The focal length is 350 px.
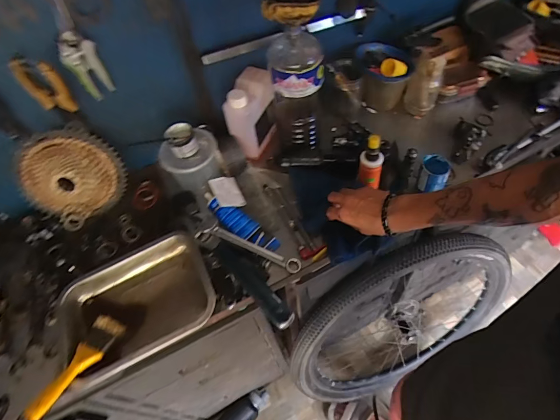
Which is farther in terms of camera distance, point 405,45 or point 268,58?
point 405,45

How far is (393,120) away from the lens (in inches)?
34.30

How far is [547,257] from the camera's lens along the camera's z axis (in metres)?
1.485

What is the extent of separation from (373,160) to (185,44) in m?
0.411

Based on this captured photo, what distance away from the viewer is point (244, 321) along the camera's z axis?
30.37 inches

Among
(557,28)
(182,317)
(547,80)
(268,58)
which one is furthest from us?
(557,28)

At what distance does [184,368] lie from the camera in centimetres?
79.8

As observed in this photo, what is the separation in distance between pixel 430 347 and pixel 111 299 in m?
1.144

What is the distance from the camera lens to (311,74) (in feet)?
2.039

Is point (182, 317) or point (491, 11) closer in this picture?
point (182, 317)

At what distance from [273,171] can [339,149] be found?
15.9 centimetres

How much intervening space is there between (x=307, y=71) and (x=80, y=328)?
0.591m

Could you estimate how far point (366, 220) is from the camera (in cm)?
57.6

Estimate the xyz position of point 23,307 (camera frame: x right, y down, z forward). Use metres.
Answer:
(-0.463, 0.174, 0.658)

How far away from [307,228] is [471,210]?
297mm

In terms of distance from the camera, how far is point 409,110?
86.6cm

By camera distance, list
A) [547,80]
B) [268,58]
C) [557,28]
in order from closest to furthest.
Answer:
[268,58], [547,80], [557,28]

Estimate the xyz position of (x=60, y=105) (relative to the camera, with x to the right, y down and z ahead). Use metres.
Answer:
(-0.370, -0.179, 0.592)

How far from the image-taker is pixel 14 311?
0.654 m

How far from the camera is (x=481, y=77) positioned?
2.766ft

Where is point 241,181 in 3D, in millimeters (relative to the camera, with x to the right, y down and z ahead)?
(-85, -65, 772)

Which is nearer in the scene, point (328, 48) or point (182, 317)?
point (182, 317)

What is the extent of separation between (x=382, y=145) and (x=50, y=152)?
0.665m
